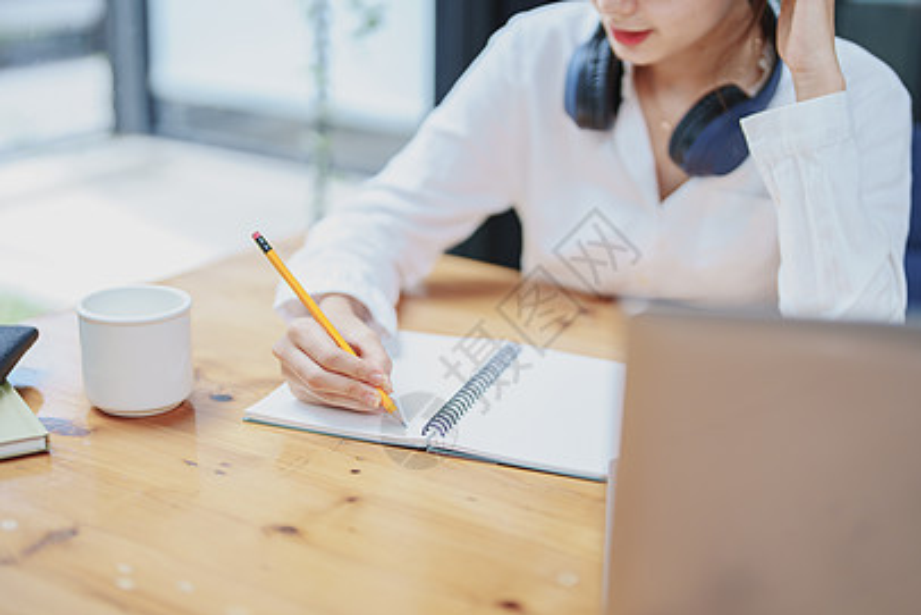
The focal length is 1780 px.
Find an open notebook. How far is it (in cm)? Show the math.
Position in the image: (482, 405)
Edge pixels: (255, 405), (618, 409)
Apparent span = √((618 - 255)² + (409 - 405)²) = 363 px
Real span ≈ 26.6 cm
Distance from the camera = focal length · real span / apparent span = 1780 · 26.6 / 363 = 130.4 cm
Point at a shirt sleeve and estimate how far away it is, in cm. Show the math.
Position in the image: (423, 194)
Edge pixels: (291, 316), (518, 32)
Apparent span = √((518 - 291)² + (316 - 32)²) = 364 px
Real span ≈ 32.6 cm
Distance from the camera = focal length · real span / apparent span = 1780 · 32.6 / 364 = 159.4 cm
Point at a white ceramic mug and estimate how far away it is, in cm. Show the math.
Position in the image: (137, 348)
Edge pixels: (132, 287), (139, 414)
Apparent span = √((139 - 132)² + (414 - 287)²) = 127 px
Real span ≈ 9.0 cm
Distance from the camera = focal length · real span / apparent span = 1780 · 9.0 / 127 = 126.1 cm
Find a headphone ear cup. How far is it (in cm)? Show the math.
Position in the image: (593, 85)
Edge pixels: (590, 128), (600, 28)
Apparent span = √((600 - 590)² + (128 - 28)²) = 100 px
Real span ≈ 8.6 cm
Distance from the camera = focal length · real span / apparent span = 1780 · 8.6 / 100 = 153.1 cm
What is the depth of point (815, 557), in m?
1.022
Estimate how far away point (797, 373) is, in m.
0.994
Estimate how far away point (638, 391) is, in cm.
100.2
